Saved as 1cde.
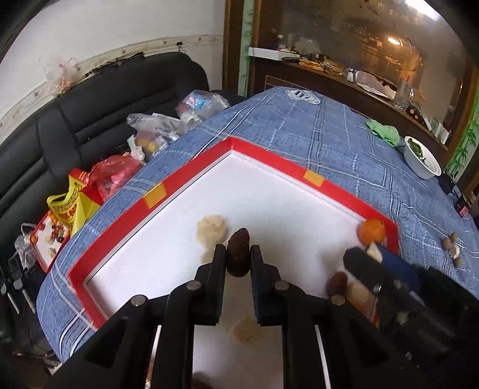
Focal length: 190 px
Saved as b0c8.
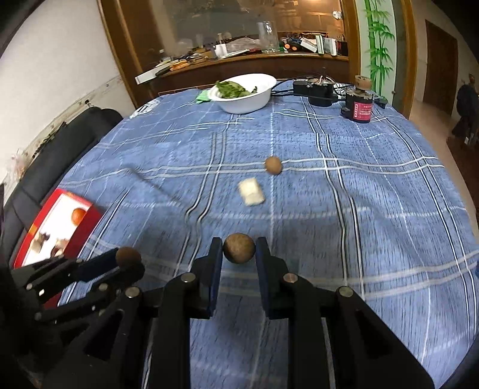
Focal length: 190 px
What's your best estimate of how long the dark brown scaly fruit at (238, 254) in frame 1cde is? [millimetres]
32mm
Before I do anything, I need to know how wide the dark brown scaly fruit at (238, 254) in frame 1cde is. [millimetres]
15mm
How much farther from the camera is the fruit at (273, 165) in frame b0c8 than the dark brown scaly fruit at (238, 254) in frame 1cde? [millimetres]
95mm
